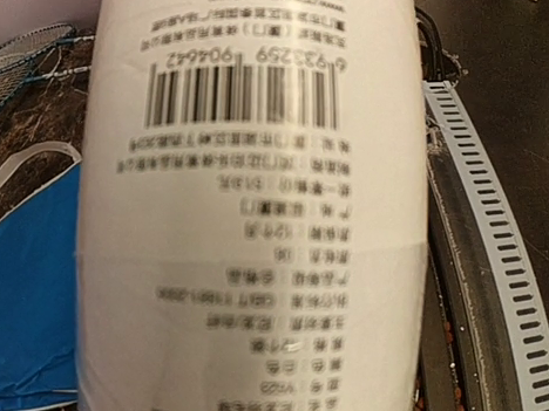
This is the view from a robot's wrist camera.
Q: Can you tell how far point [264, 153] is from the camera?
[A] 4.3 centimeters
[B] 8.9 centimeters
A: A
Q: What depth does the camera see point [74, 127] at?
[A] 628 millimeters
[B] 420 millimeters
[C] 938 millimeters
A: B
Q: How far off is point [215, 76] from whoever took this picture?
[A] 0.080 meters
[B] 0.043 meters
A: B
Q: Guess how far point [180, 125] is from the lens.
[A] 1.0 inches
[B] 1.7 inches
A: B
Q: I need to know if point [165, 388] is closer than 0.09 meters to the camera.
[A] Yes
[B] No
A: A
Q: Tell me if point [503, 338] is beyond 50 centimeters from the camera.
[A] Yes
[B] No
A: B
